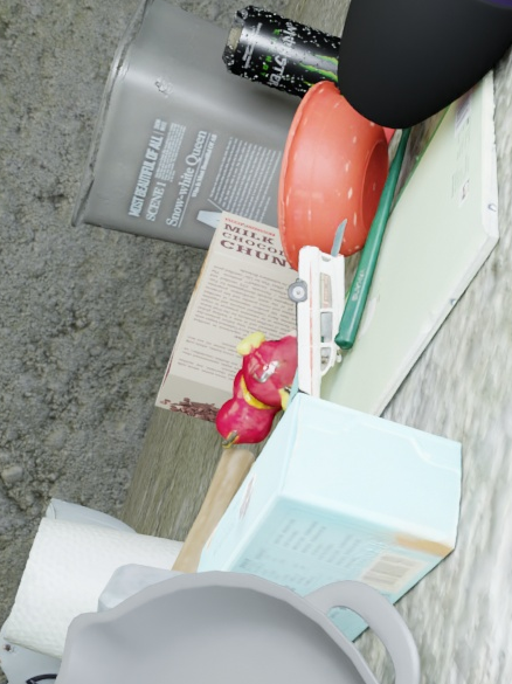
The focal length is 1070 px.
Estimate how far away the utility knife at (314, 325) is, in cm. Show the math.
Edge pixels: (343, 220), (285, 408)
True size across the view ≈ 13.4 cm
Apparent size = sqrt((343 - 285)^2 + (408 - 220)^2) = 197 px
Distance from the camera = focal length * true size / apparent size = 1070 * 13.4 / 197 = 72.8 cm
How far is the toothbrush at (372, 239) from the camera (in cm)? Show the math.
Edge pixels: (403, 128), (341, 350)
True size across the view ≈ 14.6 cm
Apparent size = sqrt((403 - 341)^2 + (350 - 128)^2) = 230 px
Distance from the camera = focal length * true size / apparent size = 1070 * 14.6 / 230 = 67.9 cm
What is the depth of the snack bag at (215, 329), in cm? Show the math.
Edge pixels: (270, 226), (205, 420)
True size across the view ≈ 18.6 cm
Apparent size = sqrt((270 - 205)^2 + (420 - 226)^2) = 205 px
Distance from the camera = focal length * true size / apparent size = 1070 * 18.6 / 205 = 97.1 cm
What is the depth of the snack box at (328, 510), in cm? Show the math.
Edge pixels: (243, 480), (455, 545)
True size across the view ≈ 10.0 cm
Apparent size = sqrt((455 - 243)^2 + (545 - 480)^2) = 222 px
Distance from the camera = focal length * true size / apparent size = 1070 * 10.0 / 222 = 48.2 cm
